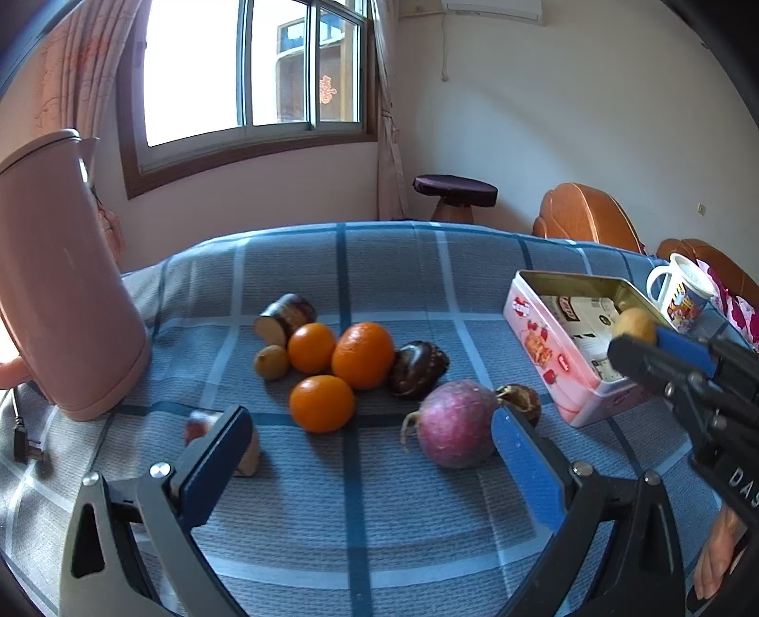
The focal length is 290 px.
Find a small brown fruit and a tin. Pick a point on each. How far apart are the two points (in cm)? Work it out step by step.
Small brown fruit: pixel (271, 361), depth ≈ 19.9 cm
Tin: pixel (545, 342), depth ≈ 20.6 cm
Difference across the image ≈ 21.4 cm
Depth difference = 20.6 − 19.9 = 0.7 cm
Distance = √(difference across the image² + depth difference²) = √(21.4² + 0.7²) = 21.4 cm
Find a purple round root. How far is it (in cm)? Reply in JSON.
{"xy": [458, 423], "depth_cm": 13.4}
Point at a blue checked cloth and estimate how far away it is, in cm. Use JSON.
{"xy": [379, 512], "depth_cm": 13.3}
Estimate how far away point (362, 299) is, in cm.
27.1
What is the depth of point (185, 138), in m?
0.757
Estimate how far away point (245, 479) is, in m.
0.144
